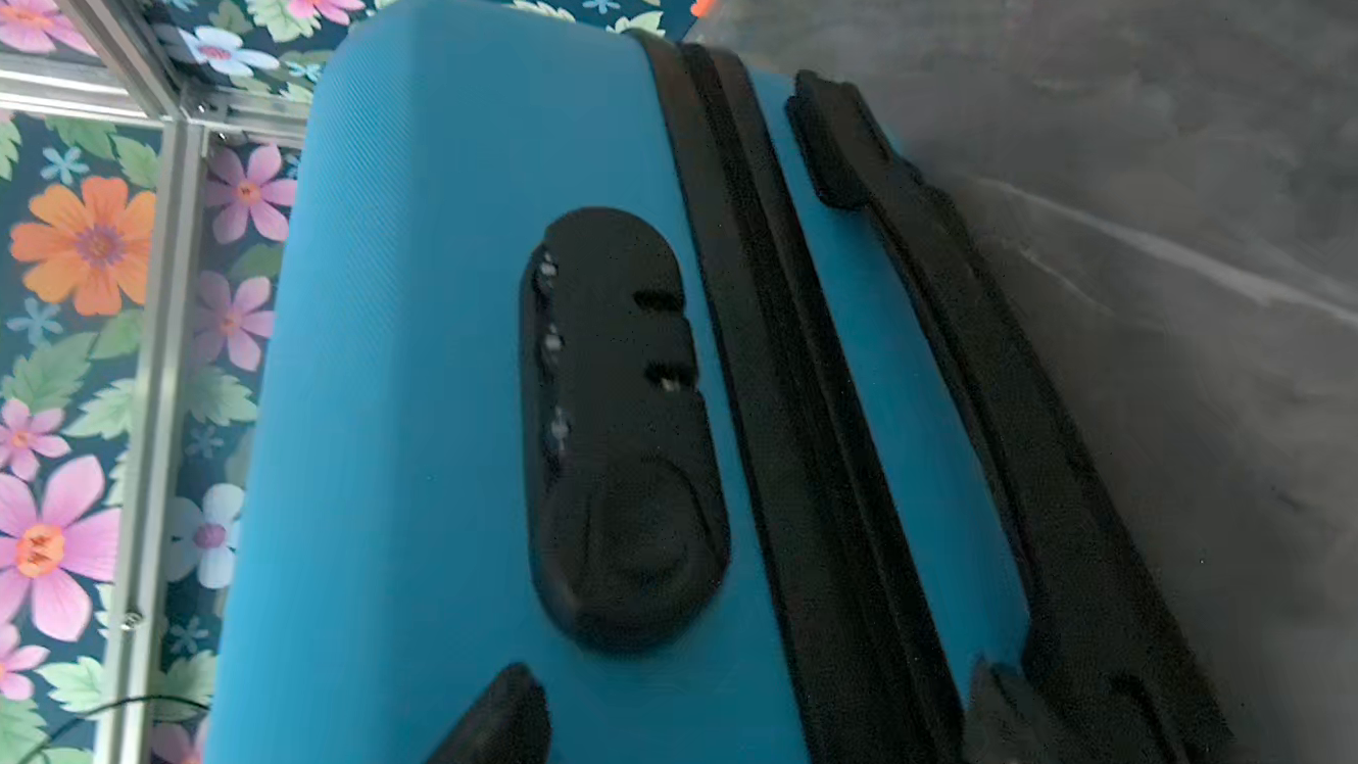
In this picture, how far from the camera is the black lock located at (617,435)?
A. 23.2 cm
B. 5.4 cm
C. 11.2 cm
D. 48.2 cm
C. 11.2 cm
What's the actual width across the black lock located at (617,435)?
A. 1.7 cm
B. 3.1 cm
B. 3.1 cm
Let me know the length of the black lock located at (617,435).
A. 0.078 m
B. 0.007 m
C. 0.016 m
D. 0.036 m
A. 0.078 m
